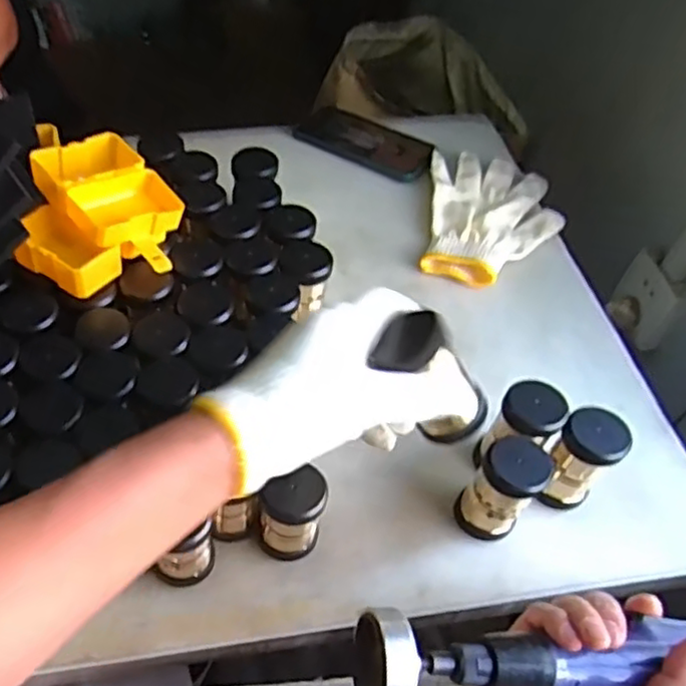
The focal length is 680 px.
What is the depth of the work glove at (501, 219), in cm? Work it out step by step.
Edges: (430, 220), (565, 220)
Physical size ≈ 14.2 cm
Apparent size = 565 - 430 = 135 px
Distance from the camera = focal length · physical size / apparent size = 680 · 14.2 / 135 = 71.5 cm
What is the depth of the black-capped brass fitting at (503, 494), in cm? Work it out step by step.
Edges: (535, 443), (469, 534)
Physical size ≈ 8.4 cm
Apparent size = √((535 - 469)² + (534 - 443)²) = 112 px
Distance from the camera = focal length · physical size / apparent size = 680 · 8.4 / 112 = 51.0 cm
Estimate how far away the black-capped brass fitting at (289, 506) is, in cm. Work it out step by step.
Edges: (294, 471), (294, 560)
Physical size ≈ 6.4 cm
Apparent size = 560 - 471 = 89 px
Distance from the camera = focal length · physical size / apparent size = 680 · 6.4 / 89 = 48.9 cm
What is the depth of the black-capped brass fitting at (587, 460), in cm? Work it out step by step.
Edges: (620, 416), (539, 500)
Physical size ≈ 8.8 cm
Apparent size = √((620 - 539)² + (500 - 416)²) = 117 px
Distance from the camera = focal length · physical size / apparent size = 680 · 8.8 / 117 = 51.1 cm
